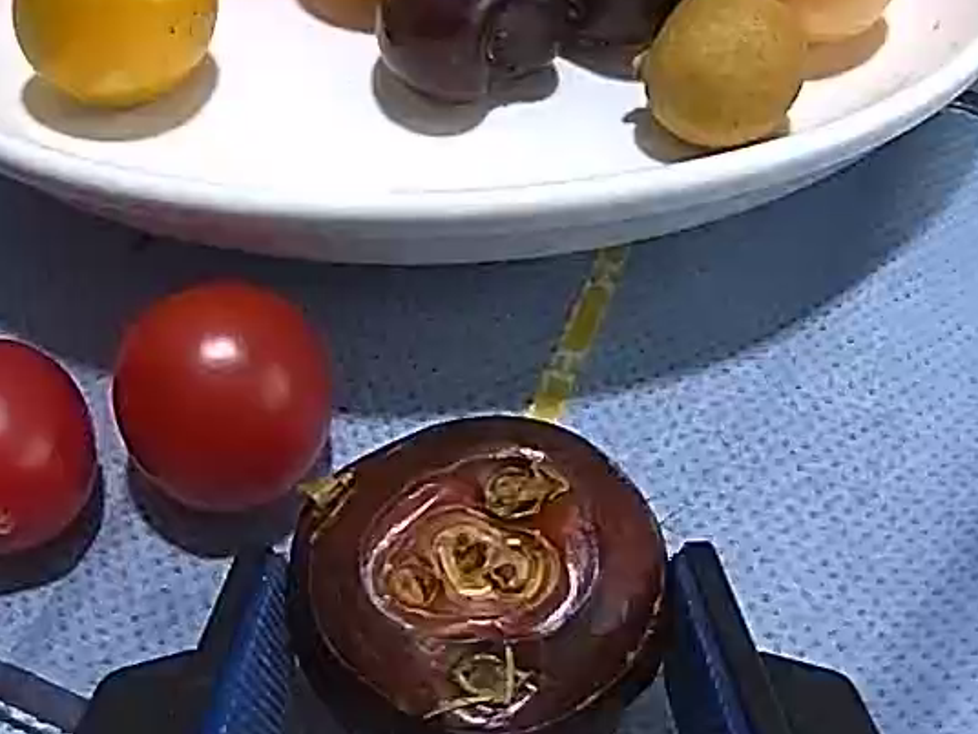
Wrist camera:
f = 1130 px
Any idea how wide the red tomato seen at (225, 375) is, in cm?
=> 3.0cm.
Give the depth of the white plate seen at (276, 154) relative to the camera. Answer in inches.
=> 7.7in.
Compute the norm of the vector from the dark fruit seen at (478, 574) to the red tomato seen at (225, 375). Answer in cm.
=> 4.8cm.
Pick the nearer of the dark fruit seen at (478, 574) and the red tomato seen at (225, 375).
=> The dark fruit.
